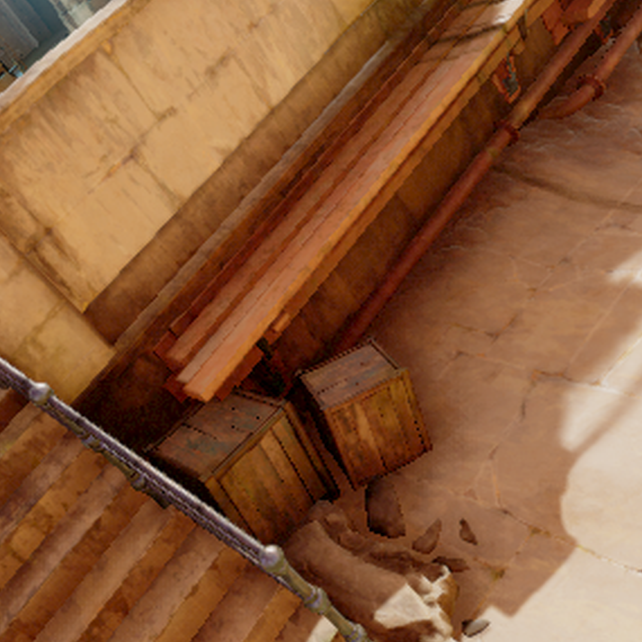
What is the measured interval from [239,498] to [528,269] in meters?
2.98

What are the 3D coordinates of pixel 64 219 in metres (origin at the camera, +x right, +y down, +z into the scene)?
(-1.54, -0.59, 4.32)

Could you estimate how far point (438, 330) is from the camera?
18.1ft

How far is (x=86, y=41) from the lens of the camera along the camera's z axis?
4.29 metres

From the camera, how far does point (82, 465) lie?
156 inches

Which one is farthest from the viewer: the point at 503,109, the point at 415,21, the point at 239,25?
the point at 503,109

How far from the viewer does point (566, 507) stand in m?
3.92

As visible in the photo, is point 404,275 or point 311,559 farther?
point 404,275

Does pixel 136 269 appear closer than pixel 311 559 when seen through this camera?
No

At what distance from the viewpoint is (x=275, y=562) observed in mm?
2790

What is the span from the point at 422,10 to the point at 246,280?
282cm

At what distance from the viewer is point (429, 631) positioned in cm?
340

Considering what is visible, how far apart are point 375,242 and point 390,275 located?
302mm

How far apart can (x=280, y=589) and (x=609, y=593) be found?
162 centimetres

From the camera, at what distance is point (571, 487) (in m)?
4.00

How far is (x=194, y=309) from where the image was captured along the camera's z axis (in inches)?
190

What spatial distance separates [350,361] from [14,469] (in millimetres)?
2131

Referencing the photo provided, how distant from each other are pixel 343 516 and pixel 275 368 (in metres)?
1.49

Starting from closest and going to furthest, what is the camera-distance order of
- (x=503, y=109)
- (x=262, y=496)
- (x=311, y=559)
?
(x=311, y=559)
(x=262, y=496)
(x=503, y=109)

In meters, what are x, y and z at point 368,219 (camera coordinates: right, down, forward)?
(0.34, -0.72, 5.35)

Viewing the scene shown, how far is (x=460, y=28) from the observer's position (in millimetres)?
5916

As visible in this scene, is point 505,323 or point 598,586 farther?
point 505,323

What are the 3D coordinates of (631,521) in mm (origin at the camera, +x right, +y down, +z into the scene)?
(1626, 1063, 3766)
